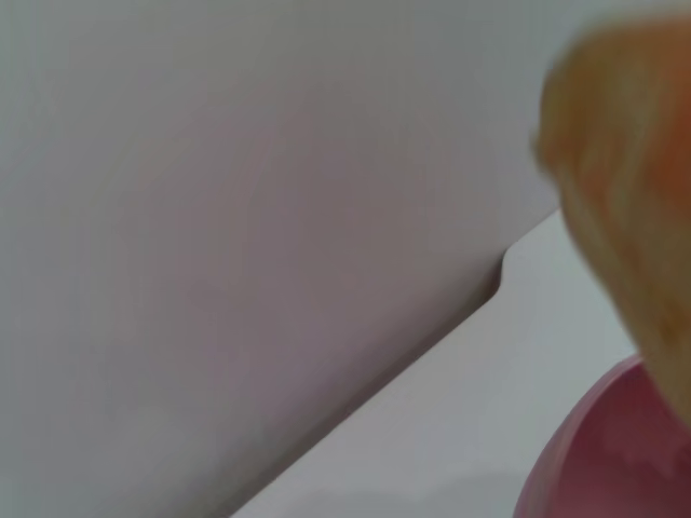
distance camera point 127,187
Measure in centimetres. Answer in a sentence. Along the camera's viewing axis, point 127,187 is 24.2 centimetres out.
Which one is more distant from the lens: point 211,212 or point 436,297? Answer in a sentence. Of point 211,212 and point 436,297, the one farther from the camera is point 436,297.
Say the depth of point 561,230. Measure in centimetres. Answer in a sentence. Looking through the camera, point 561,230 is about 50.8 centimetres away.
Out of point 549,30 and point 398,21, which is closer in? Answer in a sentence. In the comparison between point 549,30 and point 398,21, the closer to the camera is point 398,21.
